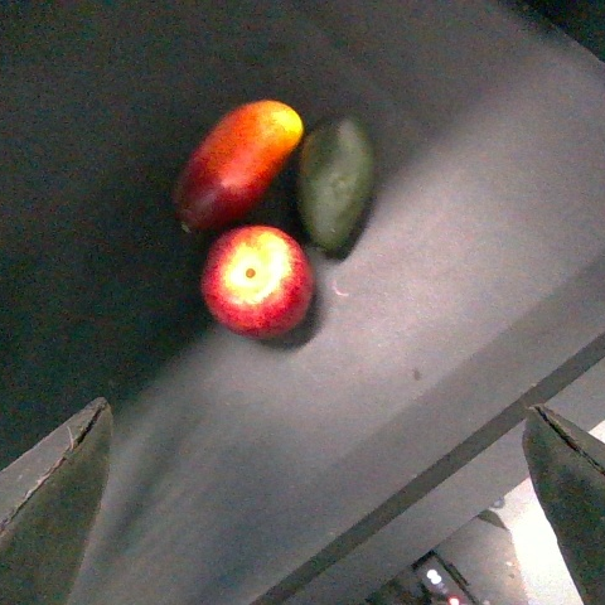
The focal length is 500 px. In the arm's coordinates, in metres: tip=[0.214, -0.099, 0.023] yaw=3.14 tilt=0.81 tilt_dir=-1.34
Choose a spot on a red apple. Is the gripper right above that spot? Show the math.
Red apple: at (259, 281)
Where the gripper would land: (374, 434)
Gap right in the picture ≈ -0.068 m
Gap up in the picture ≈ 0.096 m
Picture right, in the arm's axes = (cos(yaw), sin(yaw)) = (cos(3.14), sin(3.14)) = (-1.000, 0.002)
Picture up, in the arm's axes = (-sin(yaw), cos(yaw)) = (-0.002, -1.000)
Move = gap right * picture right + gap up * picture up = -0.068 * (-1.000, 0.002) + 0.096 * (-0.002, -1.000) = (0.068, -0.096) m
Target = tip + move = (0.214, -0.099) + (0.068, -0.096) = (0.282, -0.195) m
Length of the move = sqrt(0.068^2 + (-0.096)^2) = 0.118 m
Lined up (within 0.02 m)? 0.118 >= 0.02, so no
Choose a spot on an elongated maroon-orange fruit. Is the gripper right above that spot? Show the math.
Elongated maroon-orange fruit: at (235, 163)
Where the gripper would land: (374, 434)
Gap right in the picture ≈ -0.093 m
Gap up in the picture ≈ 0.194 m
Picture right, in the arm's axes = (cos(yaw), sin(yaw)) = (cos(3.14), sin(3.14)) = (-1.000, 0.002)
Picture up, in the arm's axes = (-sin(yaw), cos(yaw)) = (-0.002, -1.000)
Move = gap right * picture right + gap up * picture up = -0.093 * (-1.000, 0.002) + 0.194 * (-0.002, -1.000) = (0.093, -0.194) m
Target = tip + move = (0.214, -0.099) + (0.093, -0.194) = (0.307, -0.293) m
Length of the move = sqrt(0.093^2 + (-0.194)^2) = 0.215 m
Lined up (within 0.02 m)? 0.215 >= 0.02, so no
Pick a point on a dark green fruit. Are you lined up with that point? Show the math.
Dark green fruit: at (334, 182)
Where the gripper would land: (374, 434)
Gap right in the picture ≈ -0.020 m
Gap up in the picture ≈ 0.174 m
Picture right, in the arm's axes = (cos(yaw), sin(yaw)) = (cos(3.14), sin(3.14)) = (-1.000, 0.002)
Picture up, in the arm's axes = (-sin(yaw), cos(yaw)) = (-0.002, -1.000)
Move = gap right * picture right + gap up * picture up = -0.020 * (-1.000, 0.002) + 0.174 * (-0.002, -1.000) = (0.020, -0.174) m
Target = tip + move = (0.214, -0.099) + (0.020, -0.174) = (0.234, -0.273) m
Length of the move = sqrt(0.020^2 + (-0.174)^2) = 0.175 m
Lined up (within 0.02 m)? 0.175 >= 0.02, so no
